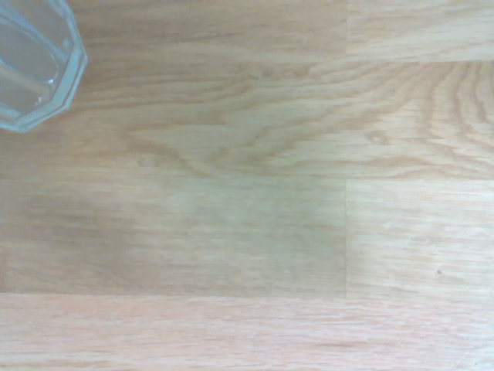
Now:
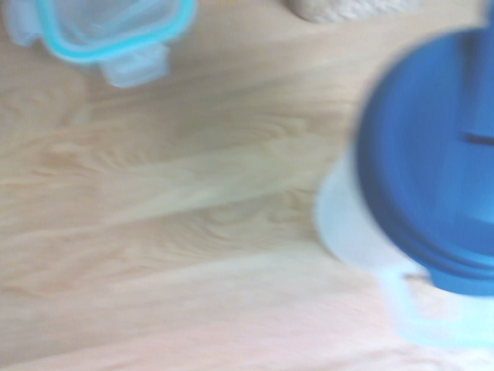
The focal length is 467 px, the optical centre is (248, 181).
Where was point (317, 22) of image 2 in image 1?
out of view
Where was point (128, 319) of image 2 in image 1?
[364, 254]
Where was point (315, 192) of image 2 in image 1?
out of view
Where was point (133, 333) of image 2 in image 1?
[371, 283]
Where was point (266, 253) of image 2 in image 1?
out of view
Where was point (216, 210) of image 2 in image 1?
out of view
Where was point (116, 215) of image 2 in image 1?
[372, 41]
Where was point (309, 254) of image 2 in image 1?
out of view
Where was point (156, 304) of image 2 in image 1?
[425, 236]
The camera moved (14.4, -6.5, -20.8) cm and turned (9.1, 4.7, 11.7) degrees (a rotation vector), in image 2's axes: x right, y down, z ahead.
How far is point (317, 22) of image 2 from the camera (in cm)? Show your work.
In image 1: out of view, so can't triangulate
Depth: about 46.4 cm
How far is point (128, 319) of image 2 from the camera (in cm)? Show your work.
In image 1: (364, 254)
Lens distortion: small
Without the rotation = (364, 254) rotated by (-9.1, -4.7, -11.7) degrees = (348, 308)
Disparity in x = 348 - 128 = 220 px
Pixels from centre = 348 - 248 = 100 px
Depth = (focal length * move right - pixels from centre * move ahead) / disparity = (467 * 14.4 - 100 * (-20.8)) / 220 = (6724.8 - (-2080)) / 220 = 8804.8 / 220 = 40.0 cm
